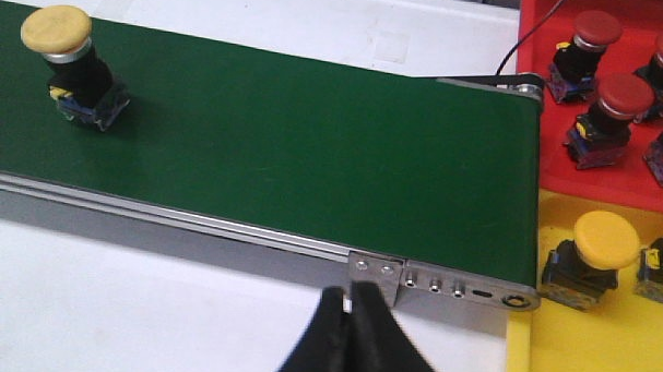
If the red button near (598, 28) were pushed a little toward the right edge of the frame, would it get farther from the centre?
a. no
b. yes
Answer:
b
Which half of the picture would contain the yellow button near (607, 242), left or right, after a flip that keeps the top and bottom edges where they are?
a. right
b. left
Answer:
b
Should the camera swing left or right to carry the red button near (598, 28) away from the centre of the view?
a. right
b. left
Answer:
b
